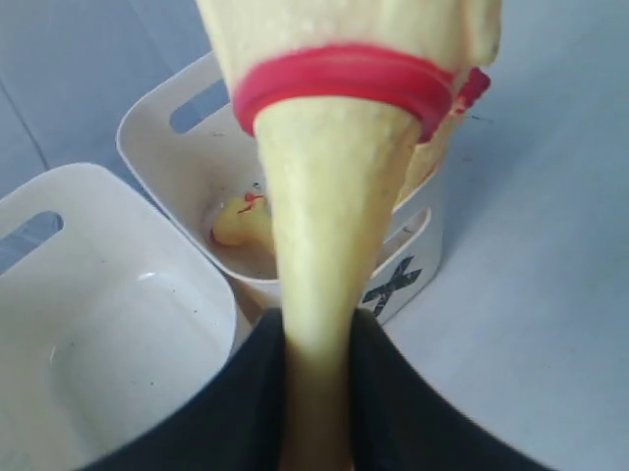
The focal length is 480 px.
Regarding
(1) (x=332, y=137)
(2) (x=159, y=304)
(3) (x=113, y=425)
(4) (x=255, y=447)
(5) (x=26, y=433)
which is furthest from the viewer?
(2) (x=159, y=304)

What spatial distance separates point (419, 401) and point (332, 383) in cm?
2.4

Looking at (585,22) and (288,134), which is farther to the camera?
(585,22)

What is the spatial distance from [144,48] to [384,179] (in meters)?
0.502

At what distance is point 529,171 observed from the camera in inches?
17.44

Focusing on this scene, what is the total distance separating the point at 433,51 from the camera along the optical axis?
9.4 centimetres

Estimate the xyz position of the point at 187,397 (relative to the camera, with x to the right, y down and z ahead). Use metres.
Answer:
(-0.100, 0.147, 0.387)

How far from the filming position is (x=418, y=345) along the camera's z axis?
0.371 meters

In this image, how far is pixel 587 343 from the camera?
1.132ft

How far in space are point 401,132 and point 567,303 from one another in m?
0.328

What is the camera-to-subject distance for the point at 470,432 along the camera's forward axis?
0.225 ft

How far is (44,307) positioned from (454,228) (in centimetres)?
36.3

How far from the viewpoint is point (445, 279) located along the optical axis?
39.9cm

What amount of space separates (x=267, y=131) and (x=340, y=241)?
2.7 centimetres

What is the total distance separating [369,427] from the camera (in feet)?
0.255

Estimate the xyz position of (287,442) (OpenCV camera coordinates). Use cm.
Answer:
(-0.5, 4.5, 9.7)

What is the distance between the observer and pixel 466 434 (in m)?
0.068

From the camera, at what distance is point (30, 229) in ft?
1.456

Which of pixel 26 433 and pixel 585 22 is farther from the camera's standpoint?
pixel 585 22

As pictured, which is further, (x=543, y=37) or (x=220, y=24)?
(x=543, y=37)

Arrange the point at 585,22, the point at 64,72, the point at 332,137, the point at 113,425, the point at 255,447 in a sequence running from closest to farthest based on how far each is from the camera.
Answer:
the point at 255,447
the point at 332,137
the point at 113,425
the point at 64,72
the point at 585,22

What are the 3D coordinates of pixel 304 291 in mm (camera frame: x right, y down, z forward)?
(-2, 16, 98)
